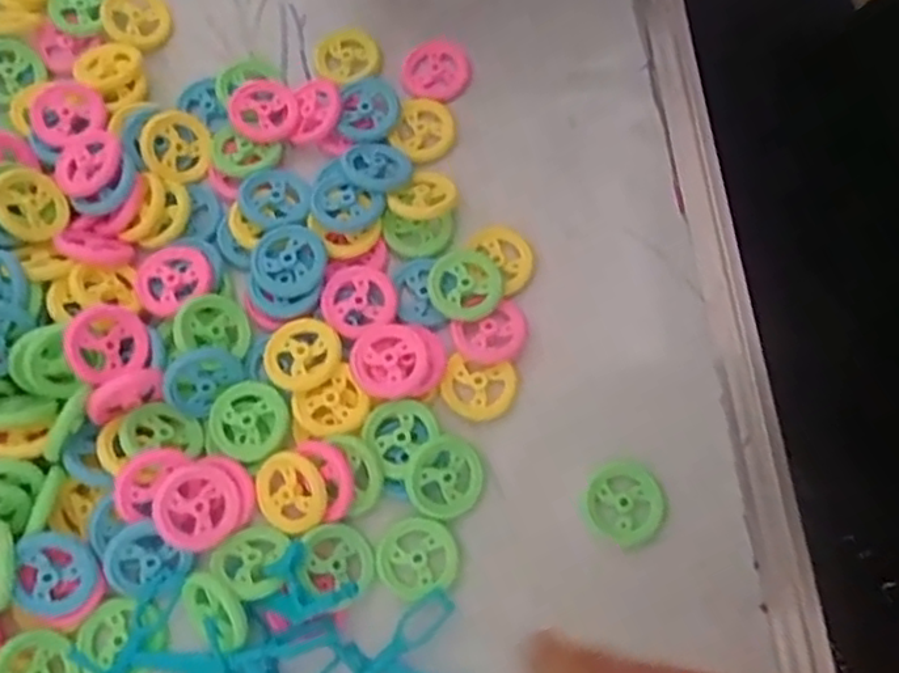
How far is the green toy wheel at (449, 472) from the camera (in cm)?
28.8
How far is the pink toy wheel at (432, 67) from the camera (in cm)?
35.1
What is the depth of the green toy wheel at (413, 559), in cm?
28.4
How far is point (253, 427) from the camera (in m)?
0.294
